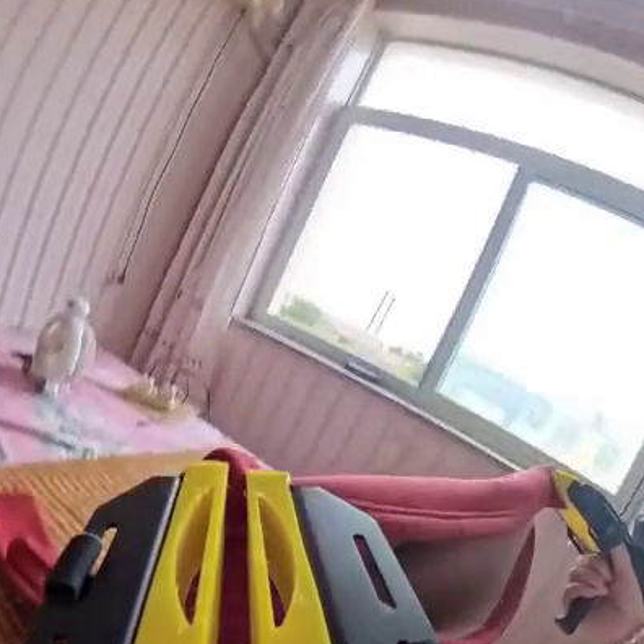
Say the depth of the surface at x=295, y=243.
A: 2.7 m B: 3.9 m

A

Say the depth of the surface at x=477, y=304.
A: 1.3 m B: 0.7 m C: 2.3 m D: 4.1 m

C

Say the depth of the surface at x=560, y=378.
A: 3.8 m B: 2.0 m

B

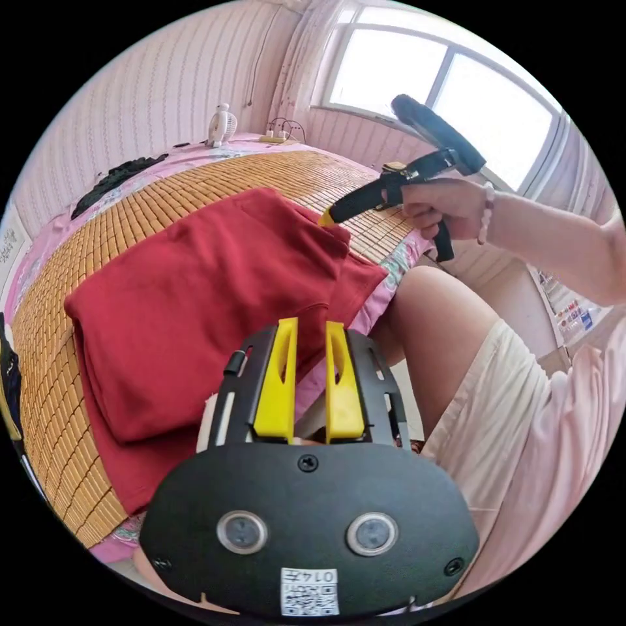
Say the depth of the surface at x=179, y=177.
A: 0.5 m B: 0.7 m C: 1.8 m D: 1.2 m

A

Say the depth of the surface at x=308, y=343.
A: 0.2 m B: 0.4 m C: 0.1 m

A

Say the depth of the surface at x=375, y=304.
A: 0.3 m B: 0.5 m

A

